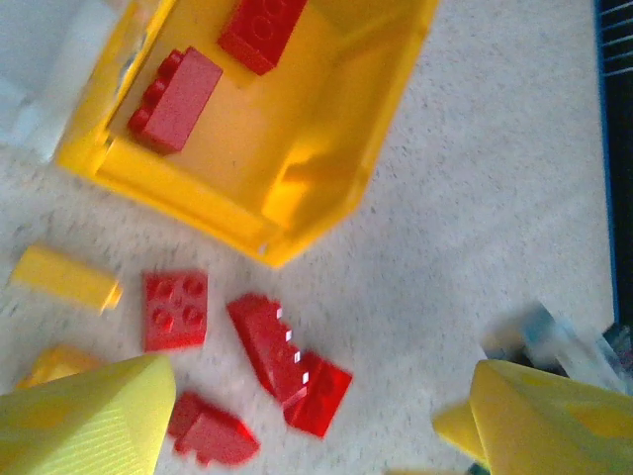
Suppose a bug flipped the camera feed horizontally. Would the yellow brick at pixel (64, 278) then show up to the left or right of the red sloped brick at pixel (268, 341)?
Answer:
right
Would moving the red sloped brick at pixel (268, 341) a bit to the left, as the camera sees it, bring it sideways closer to the yellow brick at pixel (64, 278)?
Answer:
yes
